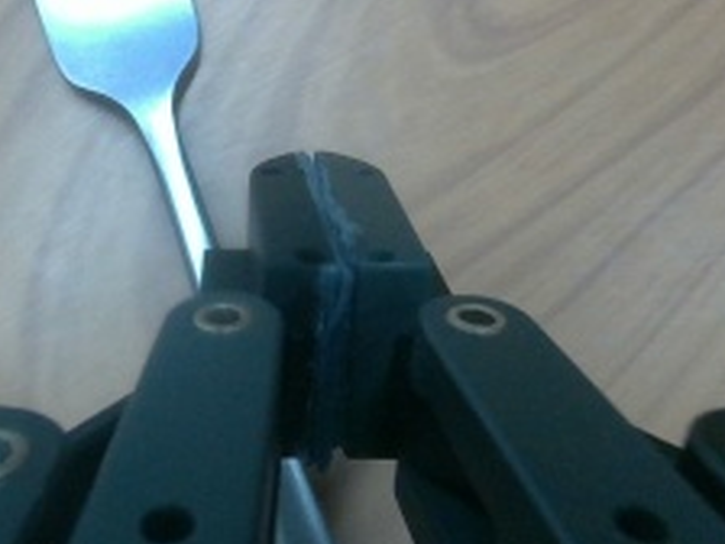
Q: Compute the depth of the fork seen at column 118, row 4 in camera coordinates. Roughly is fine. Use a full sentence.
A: The camera sees the fork seen at column 118, row 4 at a depth of 11cm.
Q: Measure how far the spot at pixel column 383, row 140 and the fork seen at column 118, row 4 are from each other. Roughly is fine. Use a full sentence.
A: distance from the spot at pixel column 383, row 140 to the fork seen at column 118, row 4 is roughly 5cm
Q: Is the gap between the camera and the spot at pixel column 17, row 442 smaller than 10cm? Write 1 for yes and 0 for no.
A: 1
